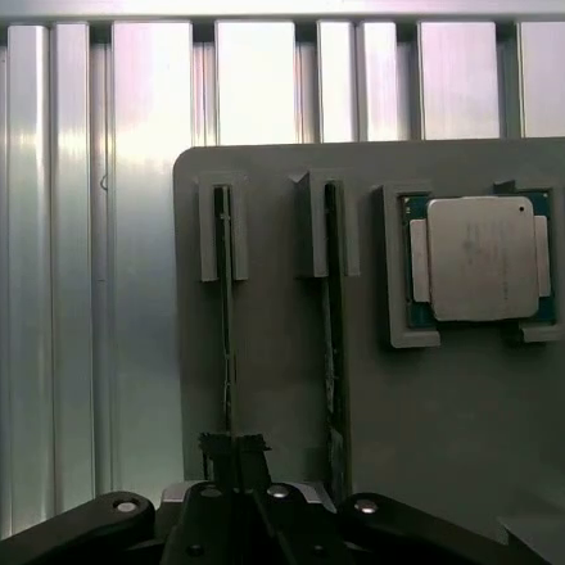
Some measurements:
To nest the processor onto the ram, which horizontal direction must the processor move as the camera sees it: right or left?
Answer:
Left
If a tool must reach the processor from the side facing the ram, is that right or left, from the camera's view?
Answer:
Left
